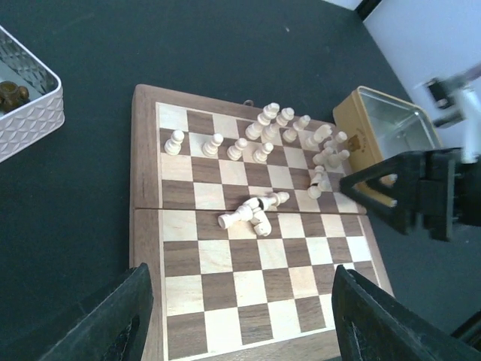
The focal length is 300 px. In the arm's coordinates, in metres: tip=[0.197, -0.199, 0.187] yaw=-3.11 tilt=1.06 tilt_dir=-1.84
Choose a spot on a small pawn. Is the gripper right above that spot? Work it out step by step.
Small pawn: at (173, 147)
Spot straight below the gripper: (139, 326)
Gap right in the image ≈ -0.002 m
Gap up in the image ≈ 0.154 m
Image right, in the arm's axes = (cos(yaw), sin(yaw)) = (cos(-3.11), sin(-3.11)) = (-1.000, -0.032)
Image up, in the arm's axes = (-sin(yaw), cos(yaw)) = (0.032, -1.000)
Move = gap right * image right + gap up * image up = -0.002 * (-1.000, -0.032) + 0.154 * (0.032, -1.000) = (0.007, -0.154) m
Target = tip + move = (0.197, -0.199) + (0.007, -0.154) = (0.204, -0.353) m
Distance to move = sqrt(0.007^2 + (-0.154)^2) = 0.154 m
Lined up (within 0.02 m)? 0.154 >= 0.02, so no
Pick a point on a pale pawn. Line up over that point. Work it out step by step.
Pale pawn: at (289, 135)
Spot straight below the gripper: (139, 326)
Gap right in the image ≈ 0.138 m
Gap up in the image ≈ 0.220 m
Image right, in the arm's axes = (cos(yaw), sin(yaw)) = (cos(-3.11), sin(-3.11)) = (-1.000, -0.032)
Image up, in the arm's axes = (-sin(yaw), cos(yaw)) = (0.032, -1.000)
Move = gap right * image right + gap up * image up = 0.138 * (-1.000, -0.032) + 0.220 * (0.032, -1.000) = (-0.131, -0.224) m
Target = tip + move = (0.197, -0.199) + (-0.131, -0.224) = (0.066, -0.423) m
Distance to move = sqrt((-0.131)^2 + (-0.224)^2) = 0.259 m
Lined up to begin with (within 0.02 m)? 0.259 >= 0.02, so no
